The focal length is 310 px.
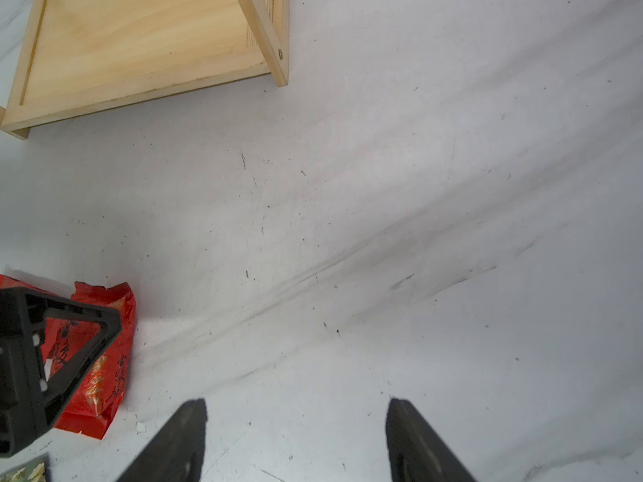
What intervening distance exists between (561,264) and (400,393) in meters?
0.114

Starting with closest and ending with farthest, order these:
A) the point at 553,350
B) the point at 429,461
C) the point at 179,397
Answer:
1. the point at 429,461
2. the point at 553,350
3. the point at 179,397

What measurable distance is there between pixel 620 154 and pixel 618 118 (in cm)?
2.2

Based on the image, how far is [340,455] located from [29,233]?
334 mm

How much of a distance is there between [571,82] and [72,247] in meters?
0.400

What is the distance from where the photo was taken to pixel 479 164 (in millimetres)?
208

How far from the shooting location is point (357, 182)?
8.72 inches

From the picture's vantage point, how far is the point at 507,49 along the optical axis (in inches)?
8.76

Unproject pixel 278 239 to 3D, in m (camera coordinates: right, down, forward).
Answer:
(-0.032, -0.001, 0.223)

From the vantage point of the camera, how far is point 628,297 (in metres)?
0.176

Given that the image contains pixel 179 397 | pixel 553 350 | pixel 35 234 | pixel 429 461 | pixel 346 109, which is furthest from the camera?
pixel 35 234

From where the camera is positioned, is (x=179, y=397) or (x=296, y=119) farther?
(x=296, y=119)

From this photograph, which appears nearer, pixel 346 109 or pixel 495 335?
pixel 495 335

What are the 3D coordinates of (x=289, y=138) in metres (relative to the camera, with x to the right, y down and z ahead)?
(-0.026, -0.076, 0.242)

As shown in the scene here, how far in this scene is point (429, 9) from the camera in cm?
24.2

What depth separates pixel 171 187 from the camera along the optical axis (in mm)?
254

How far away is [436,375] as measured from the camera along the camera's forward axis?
0.602 ft

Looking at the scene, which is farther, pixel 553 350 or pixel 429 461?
pixel 553 350

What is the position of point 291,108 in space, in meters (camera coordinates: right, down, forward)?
(-0.026, -0.100, 0.248)

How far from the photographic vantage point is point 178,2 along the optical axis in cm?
27.7

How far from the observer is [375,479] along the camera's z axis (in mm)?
176

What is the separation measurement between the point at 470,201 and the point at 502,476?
14.1cm

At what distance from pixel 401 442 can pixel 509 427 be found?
121mm
